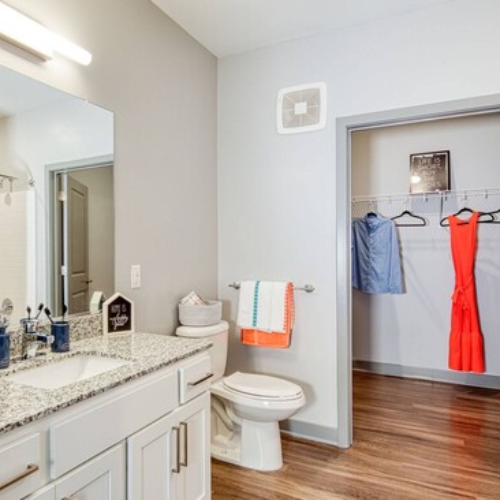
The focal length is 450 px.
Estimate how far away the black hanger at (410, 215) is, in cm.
403.5
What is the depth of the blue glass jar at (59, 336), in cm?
178.0
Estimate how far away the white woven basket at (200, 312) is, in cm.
260.9
